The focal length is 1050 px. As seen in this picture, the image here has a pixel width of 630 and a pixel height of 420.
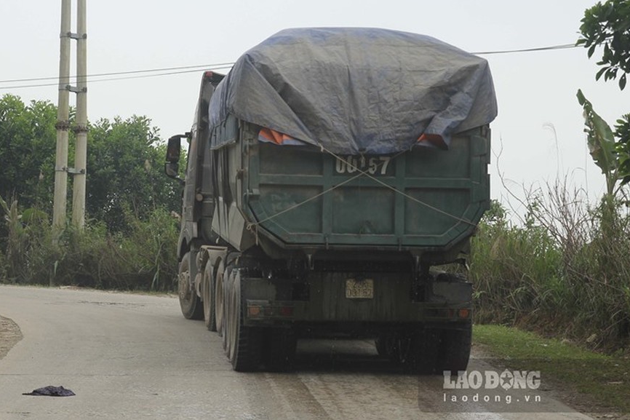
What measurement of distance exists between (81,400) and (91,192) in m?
37.0

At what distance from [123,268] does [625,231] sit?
16.4 meters

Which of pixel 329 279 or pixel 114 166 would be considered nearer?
pixel 329 279

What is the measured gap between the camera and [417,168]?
1091 cm

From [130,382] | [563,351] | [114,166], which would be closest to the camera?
[130,382]

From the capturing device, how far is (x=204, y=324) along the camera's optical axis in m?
17.5

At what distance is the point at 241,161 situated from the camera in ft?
35.8

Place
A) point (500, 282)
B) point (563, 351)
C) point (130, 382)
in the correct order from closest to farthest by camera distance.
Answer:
point (130, 382) → point (563, 351) → point (500, 282)

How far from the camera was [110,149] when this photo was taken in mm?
45425

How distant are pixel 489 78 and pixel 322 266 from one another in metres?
2.66

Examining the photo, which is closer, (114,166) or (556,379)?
(556,379)

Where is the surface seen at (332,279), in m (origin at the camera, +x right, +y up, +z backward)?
(0.18, -0.74, -11.16)

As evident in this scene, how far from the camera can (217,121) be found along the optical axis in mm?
12894

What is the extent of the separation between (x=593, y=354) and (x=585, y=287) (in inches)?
54.8

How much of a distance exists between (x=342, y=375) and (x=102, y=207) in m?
35.1

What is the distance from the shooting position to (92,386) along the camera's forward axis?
33.5 feet

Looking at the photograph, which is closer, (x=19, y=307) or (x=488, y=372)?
(x=488, y=372)

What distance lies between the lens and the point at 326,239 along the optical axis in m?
10.7

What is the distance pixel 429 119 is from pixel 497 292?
748cm

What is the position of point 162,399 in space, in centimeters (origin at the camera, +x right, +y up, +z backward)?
(-139, -173, -959)

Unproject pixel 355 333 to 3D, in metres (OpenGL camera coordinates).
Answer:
(0.45, -1.38, -11.84)

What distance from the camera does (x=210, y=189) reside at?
16.2 m

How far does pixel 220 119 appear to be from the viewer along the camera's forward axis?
41.4 ft
